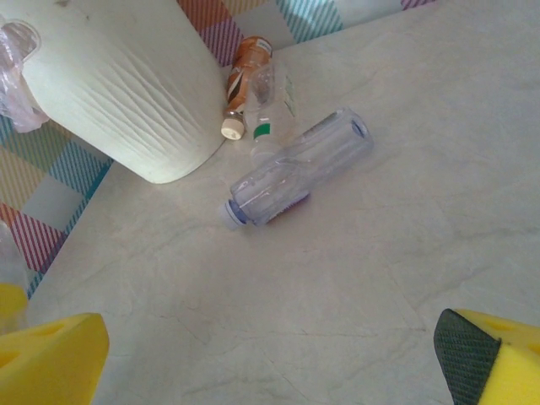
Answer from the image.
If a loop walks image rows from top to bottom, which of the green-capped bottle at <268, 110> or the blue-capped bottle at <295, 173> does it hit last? the blue-capped bottle
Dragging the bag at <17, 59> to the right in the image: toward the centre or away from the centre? toward the centre
